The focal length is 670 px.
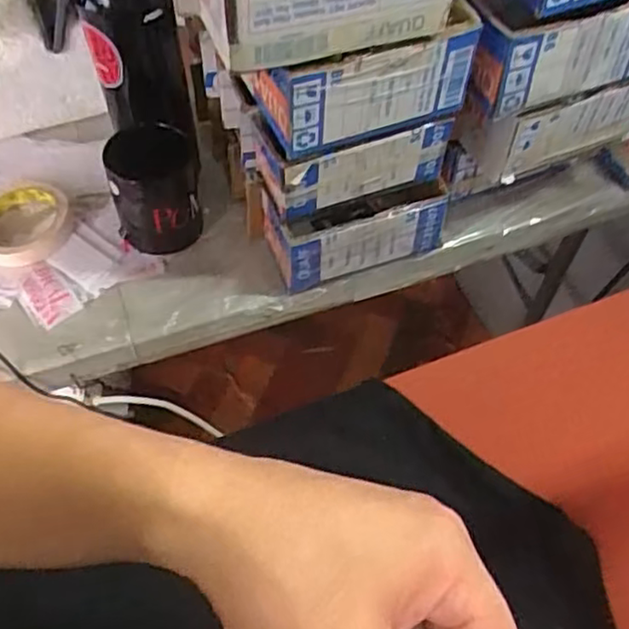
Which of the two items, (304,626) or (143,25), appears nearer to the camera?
(304,626)

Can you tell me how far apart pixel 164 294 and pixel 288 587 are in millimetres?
472

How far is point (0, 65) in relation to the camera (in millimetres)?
705

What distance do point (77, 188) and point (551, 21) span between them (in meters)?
0.489

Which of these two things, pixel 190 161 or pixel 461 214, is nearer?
pixel 190 161

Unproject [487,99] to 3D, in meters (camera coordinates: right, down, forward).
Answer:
(0.136, -0.168, 0.527)

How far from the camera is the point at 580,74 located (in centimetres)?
53.1

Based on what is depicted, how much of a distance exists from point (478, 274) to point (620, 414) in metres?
0.614

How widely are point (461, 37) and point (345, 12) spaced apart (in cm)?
10.3

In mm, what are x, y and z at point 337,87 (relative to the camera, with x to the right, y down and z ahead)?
(16, -155, 460)

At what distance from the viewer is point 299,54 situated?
1.394ft

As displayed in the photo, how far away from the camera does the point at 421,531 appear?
0.214 meters

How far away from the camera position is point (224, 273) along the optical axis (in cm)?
65.5

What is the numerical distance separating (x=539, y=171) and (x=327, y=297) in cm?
27.1

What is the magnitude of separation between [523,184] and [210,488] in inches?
23.05

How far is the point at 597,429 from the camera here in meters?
0.412

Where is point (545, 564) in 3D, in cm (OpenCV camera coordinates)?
(12.7, 13.7, 36.9)

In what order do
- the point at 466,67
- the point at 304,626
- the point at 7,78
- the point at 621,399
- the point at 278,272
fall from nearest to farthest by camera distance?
the point at 304,626 < the point at 621,399 < the point at 466,67 < the point at 278,272 < the point at 7,78

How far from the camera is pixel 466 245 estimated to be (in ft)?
2.220

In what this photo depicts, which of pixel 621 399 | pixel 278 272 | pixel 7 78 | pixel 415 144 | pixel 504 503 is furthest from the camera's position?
pixel 7 78

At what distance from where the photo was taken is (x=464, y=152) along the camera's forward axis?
64.0cm

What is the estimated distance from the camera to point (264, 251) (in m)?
0.649

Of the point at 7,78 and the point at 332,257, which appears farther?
the point at 7,78
